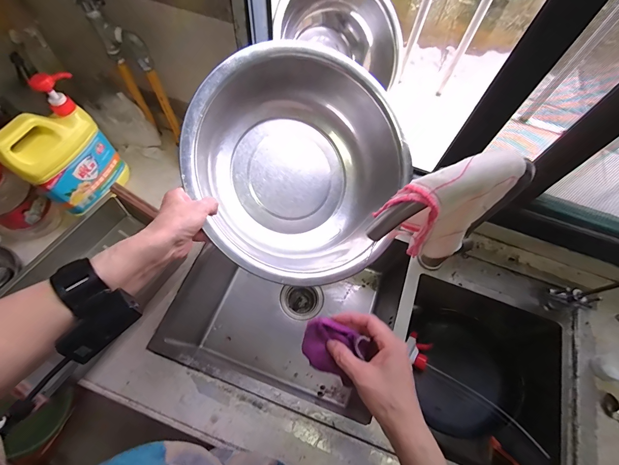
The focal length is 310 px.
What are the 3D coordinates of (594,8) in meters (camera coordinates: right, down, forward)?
(0.291, -0.228, 0.321)

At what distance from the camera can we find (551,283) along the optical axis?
67.0cm

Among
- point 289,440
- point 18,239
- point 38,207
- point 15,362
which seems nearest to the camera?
point 15,362

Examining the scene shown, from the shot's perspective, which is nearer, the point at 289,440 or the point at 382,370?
the point at 382,370

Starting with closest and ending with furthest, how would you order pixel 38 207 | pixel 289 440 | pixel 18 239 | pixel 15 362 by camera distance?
pixel 15 362
pixel 289 440
pixel 38 207
pixel 18 239

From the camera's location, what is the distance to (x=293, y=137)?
56.4 centimetres

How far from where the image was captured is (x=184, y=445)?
1.190 feet

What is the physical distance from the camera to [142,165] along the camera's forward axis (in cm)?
74.0

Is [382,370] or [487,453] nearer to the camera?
[382,370]

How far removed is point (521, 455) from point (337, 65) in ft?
2.44

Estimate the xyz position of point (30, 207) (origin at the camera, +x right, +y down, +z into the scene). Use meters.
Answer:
(-0.511, -0.046, 0.577)

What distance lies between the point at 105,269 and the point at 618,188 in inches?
51.04

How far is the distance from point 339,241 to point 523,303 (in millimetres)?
437

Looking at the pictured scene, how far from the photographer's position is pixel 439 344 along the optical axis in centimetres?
76.4

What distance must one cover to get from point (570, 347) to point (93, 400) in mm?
1466

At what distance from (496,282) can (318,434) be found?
474 mm

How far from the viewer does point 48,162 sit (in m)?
0.52

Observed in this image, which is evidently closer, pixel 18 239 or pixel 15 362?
pixel 15 362

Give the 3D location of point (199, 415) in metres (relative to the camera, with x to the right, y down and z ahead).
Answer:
(-0.184, 0.305, 0.526)

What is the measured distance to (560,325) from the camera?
25.67 inches

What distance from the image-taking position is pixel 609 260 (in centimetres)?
64.4

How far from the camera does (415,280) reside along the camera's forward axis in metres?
0.66

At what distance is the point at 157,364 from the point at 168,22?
1.987ft
